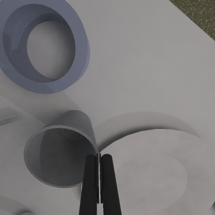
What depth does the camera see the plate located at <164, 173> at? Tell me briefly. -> Close to 252 millimetres.
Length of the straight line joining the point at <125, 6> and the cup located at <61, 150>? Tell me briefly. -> About 218 millimetres.
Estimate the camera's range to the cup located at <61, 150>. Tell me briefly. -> Somewhere near 188 millimetres.
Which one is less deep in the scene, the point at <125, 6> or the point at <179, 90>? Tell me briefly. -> It's the point at <125, 6>.
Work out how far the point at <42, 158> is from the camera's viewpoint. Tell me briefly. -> 155 millimetres.
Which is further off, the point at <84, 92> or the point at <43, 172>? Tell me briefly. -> My answer is the point at <84, 92>.
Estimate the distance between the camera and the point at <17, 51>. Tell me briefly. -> Close to 152 millimetres.
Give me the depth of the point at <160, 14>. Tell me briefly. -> About 174 millimetres.
